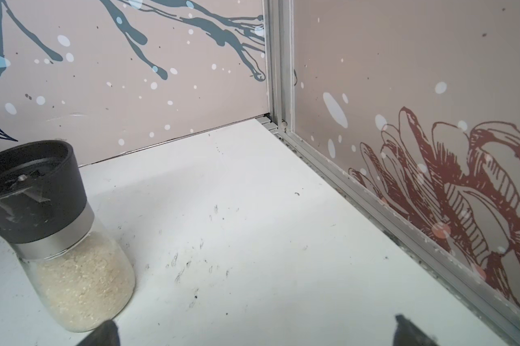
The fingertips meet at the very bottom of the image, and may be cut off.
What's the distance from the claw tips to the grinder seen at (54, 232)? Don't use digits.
Fifteen centimetres.
